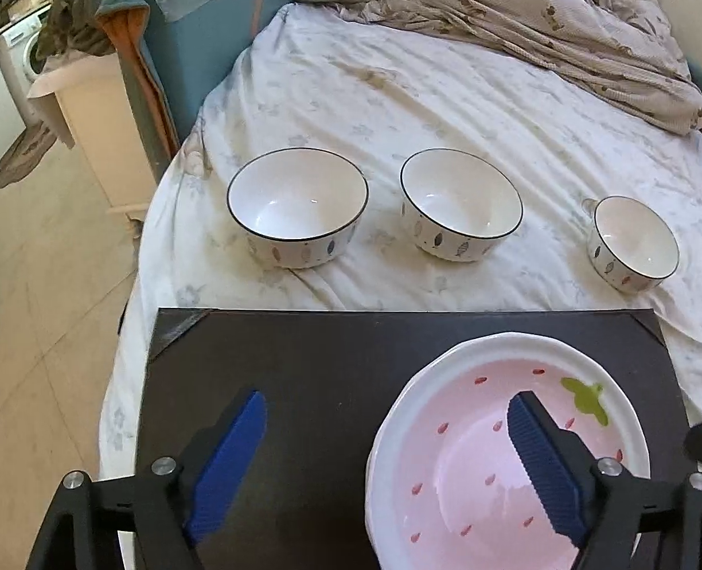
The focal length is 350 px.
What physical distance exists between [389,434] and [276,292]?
0.482ft

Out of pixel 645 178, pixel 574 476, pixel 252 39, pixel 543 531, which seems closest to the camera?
pixel 574 476

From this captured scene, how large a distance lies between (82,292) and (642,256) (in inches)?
47.17

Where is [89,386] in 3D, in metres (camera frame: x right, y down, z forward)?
(-0.637, 0.231, 0.653)

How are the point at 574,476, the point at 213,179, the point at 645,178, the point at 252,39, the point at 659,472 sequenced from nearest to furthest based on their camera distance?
the point at 574,476 → the point at 659,472 → the point at 213,179 → the point at 645,178 → the point at 252,39

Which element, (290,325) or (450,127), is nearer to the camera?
(290,325)

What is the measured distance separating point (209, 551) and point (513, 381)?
0.233 meters

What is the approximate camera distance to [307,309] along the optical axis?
0.881 ft

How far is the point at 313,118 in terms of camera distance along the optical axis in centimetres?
40.5

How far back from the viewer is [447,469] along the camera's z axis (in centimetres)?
18.5

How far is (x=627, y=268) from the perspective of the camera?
0.260m

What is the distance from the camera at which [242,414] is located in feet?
0.308

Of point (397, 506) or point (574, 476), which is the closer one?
point (574, 476)

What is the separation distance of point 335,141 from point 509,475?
370mm

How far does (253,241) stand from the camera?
251 millimetres

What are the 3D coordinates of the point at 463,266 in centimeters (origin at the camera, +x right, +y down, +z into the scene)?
(9.9, -1.7, 30.1)

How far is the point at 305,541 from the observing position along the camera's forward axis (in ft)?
0.577

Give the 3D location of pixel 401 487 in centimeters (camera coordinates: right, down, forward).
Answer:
(2.6, 11.1, 17.1)

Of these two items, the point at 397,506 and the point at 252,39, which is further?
the point at 252,39

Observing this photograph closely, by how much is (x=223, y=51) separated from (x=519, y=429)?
602mm

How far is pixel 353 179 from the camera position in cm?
29.0

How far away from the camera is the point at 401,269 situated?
29.6 centimetres

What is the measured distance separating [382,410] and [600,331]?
219mm
